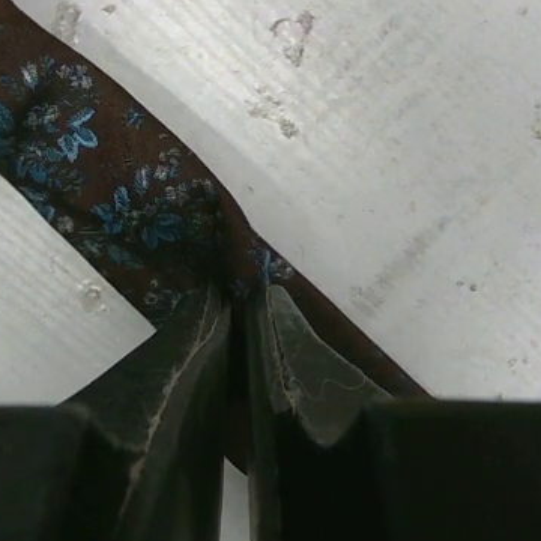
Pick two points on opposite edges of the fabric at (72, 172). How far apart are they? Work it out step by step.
Actual span ~ 3.8 cm
Opposite edges: (39, 214), (133, 99)
Span in pixels = sqrt((133 - 39)**2 + (214 - 99)**2) = 149 px
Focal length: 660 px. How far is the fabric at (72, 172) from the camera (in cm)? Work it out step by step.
Distance from the camera = focal length * actual span / span in pixels = 660 * 3.8 / 149 = 16.8 cm
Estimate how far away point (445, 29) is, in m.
0.177
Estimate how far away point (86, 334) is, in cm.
17.7
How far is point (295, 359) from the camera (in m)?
0.095
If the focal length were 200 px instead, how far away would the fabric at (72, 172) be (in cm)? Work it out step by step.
Distance from the camera = focal length * actual span / span in pixels = 200 * 3.8 / 149 = 5.1 cm
